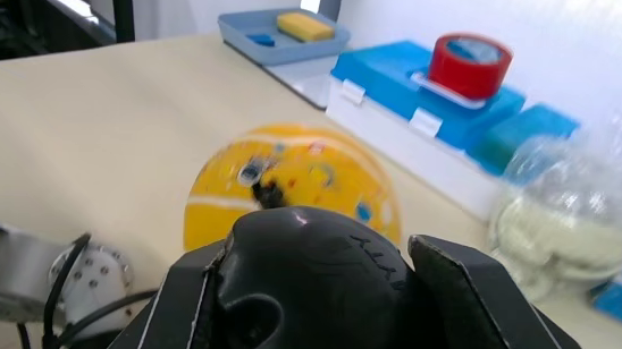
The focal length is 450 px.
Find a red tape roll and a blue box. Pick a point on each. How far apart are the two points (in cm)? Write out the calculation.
Red tape roll: at (470, 64), depth ≈ 53.5 cm
Blue box: at (383, 69), depth ≈ 57.8 cm
Difference across the image ≈ 9.6 cm
Depth difference = 57.8 - 53.5 = 4.3 cm
Straight-line distance = sqrt(difference across the image^2 + depth difference^2) = sqrt(9.6^2 + 4.3^2) = 10.5 cm
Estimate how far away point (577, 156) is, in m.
0.45
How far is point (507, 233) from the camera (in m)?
0.44
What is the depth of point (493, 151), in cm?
48.7
